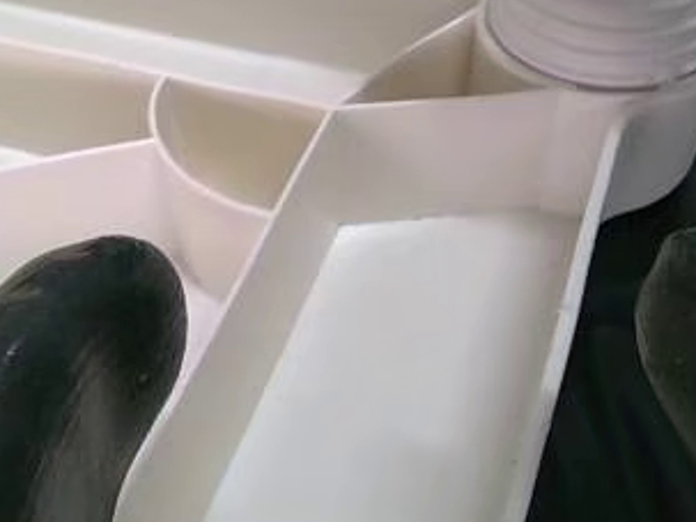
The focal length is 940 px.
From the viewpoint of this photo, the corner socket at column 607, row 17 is one hundred seventy-seven millimetres away.
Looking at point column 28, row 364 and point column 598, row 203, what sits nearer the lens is point column 28, row 364.
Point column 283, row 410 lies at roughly one hundred seventy-one millimetres from the camera.
